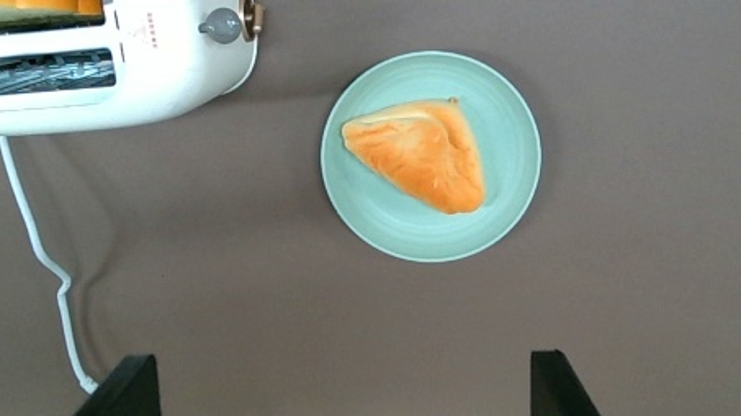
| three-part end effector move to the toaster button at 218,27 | Left: 107 mm, up: 88 mm and forward: 283 mm. |
